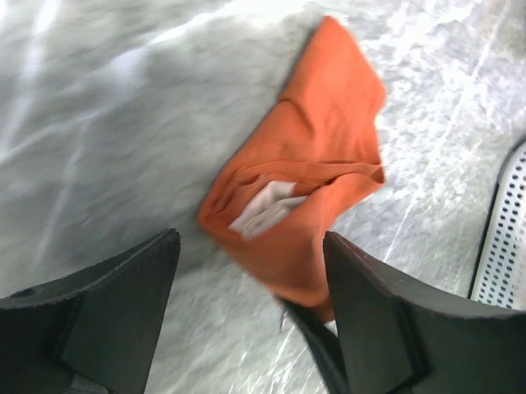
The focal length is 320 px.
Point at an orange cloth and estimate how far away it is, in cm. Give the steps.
Location: (315, 141)
Edge pixels: (257, 279), (373, 71)
Size in the image = sqrt((373 - 257)^2 + (279 - 71)^2) = 238 px
Actual size ≈ 14.1 cm
Distance = focal length * actual size / size in the image = 320 * 14.1 / 238 = 19.0 cm
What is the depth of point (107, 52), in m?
0.114
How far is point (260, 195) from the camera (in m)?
0.169
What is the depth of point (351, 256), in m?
0.109
